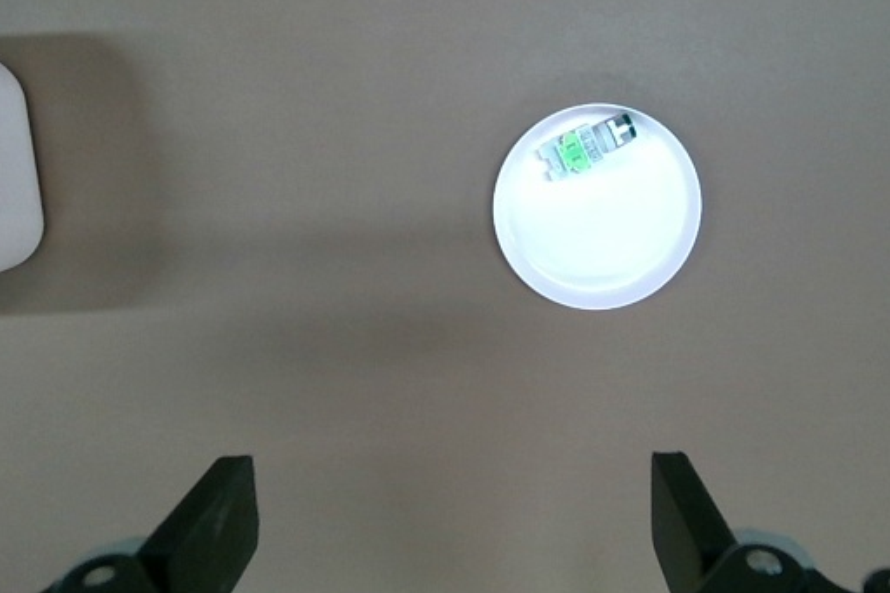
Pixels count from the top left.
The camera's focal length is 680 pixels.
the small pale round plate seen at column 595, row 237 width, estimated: 7 inches.
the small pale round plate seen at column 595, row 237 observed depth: 24 inches.
